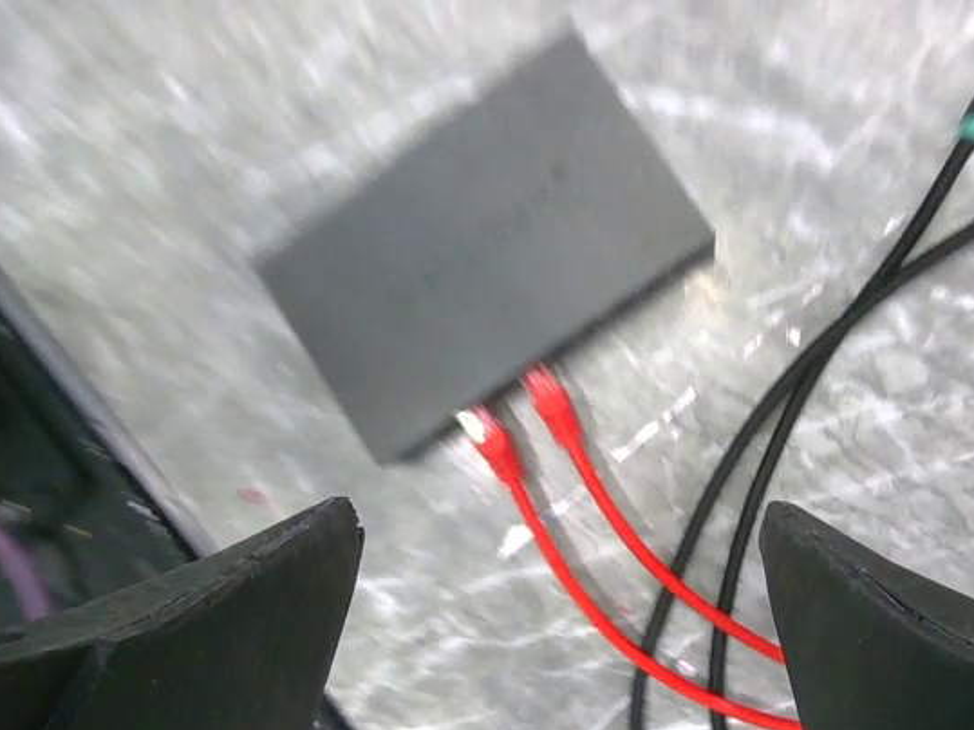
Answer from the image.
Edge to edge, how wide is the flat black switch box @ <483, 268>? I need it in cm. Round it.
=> Roughly 10 centimetres.
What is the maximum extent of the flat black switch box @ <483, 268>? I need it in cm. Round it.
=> Estimated 16 centimetres.
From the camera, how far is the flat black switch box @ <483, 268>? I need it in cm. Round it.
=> Around 27 centimetres.
